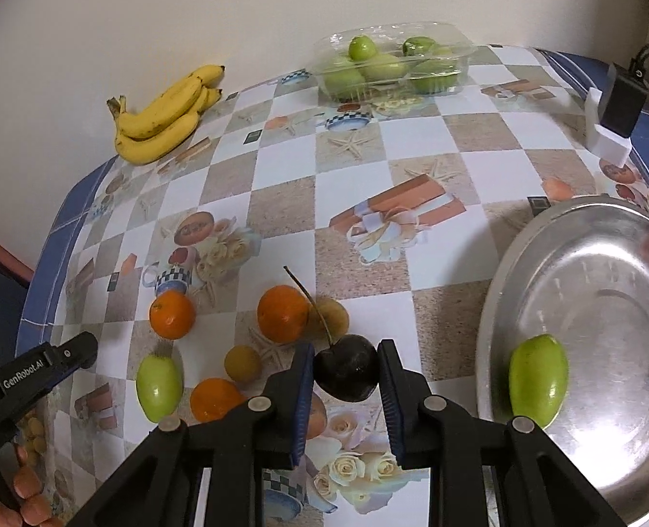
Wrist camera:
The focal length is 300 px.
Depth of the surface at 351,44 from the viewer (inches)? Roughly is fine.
12 inches
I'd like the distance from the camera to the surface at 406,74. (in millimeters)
259 millimeters
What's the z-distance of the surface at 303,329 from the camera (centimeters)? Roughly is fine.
18 centimeters
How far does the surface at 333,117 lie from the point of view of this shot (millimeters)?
301 millimeters
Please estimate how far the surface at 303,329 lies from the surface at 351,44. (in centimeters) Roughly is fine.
36 centimeters
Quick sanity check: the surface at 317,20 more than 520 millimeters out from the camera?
No
